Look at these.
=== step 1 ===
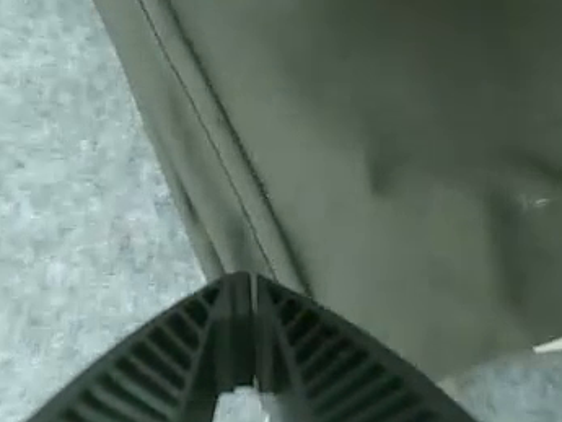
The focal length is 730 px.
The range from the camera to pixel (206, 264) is 21.9 cm.
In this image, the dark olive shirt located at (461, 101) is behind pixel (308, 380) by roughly 9.7 cm.
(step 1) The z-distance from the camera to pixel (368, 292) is 21.2 cm.
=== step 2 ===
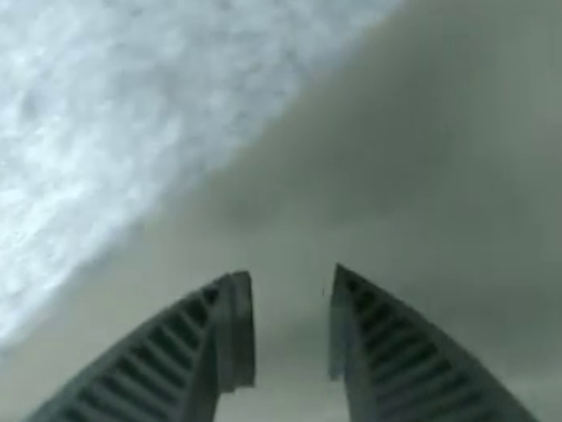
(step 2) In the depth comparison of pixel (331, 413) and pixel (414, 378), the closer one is pixel (414, 378).
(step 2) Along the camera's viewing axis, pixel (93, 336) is 16.0 cm out.
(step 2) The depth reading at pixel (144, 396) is 10.0 cm.
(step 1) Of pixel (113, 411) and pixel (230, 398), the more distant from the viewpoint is pixel (230, 398).
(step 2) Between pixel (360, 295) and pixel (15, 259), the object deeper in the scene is pixel (15, 259).
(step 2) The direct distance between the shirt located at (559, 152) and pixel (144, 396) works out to 9.0 cm.
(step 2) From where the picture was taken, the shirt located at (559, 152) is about 14.0 cm away.
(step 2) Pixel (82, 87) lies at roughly 14.7 cm from the camera.
